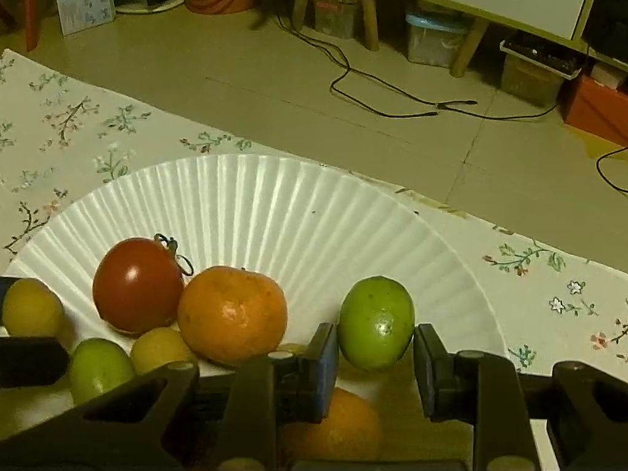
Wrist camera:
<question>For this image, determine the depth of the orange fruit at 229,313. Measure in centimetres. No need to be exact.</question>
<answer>16 cm</answer>
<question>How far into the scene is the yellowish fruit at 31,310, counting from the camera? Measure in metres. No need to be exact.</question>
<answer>0.12 m</answer>
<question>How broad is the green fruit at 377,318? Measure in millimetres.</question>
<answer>25 mm</answer>
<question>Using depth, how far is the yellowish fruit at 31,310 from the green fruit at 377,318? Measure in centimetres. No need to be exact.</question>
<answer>12 cm</answer>
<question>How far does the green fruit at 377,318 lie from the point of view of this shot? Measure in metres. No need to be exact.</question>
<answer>0.14 m</answer>
